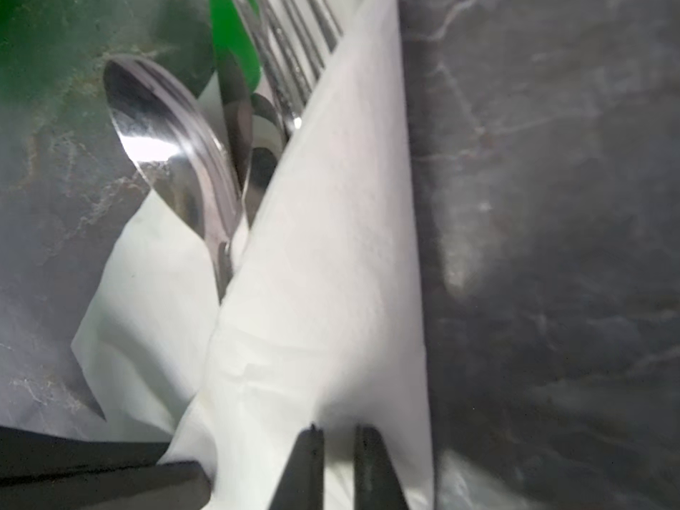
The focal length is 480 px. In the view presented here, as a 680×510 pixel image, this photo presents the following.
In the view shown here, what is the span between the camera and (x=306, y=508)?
0.077 metres

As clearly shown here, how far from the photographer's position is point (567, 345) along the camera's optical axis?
0.081 metres

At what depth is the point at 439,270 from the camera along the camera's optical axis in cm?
9.0

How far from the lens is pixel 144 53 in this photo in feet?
0.389

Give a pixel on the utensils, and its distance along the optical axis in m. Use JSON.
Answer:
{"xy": [237, 103], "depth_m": 0.100}

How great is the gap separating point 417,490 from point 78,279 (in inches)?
5.72

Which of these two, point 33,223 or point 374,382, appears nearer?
point 374,382

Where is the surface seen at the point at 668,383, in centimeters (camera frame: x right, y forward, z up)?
(4.8, 7.4, -1.7)

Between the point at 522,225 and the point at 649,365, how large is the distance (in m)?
0.026

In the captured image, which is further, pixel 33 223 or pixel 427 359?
pixel 33 223

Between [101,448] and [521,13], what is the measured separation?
157 mm

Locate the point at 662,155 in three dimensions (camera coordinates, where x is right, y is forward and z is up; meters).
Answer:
(0.043, 0.063, 0.013)

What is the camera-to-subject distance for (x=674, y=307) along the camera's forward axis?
0.229 feet

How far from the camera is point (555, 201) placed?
7.3 cm

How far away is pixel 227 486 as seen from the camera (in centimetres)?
14.9

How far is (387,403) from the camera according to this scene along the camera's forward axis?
3.86 inches

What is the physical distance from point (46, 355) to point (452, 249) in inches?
8.76

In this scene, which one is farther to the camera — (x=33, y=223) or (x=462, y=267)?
(x=33, y=223)
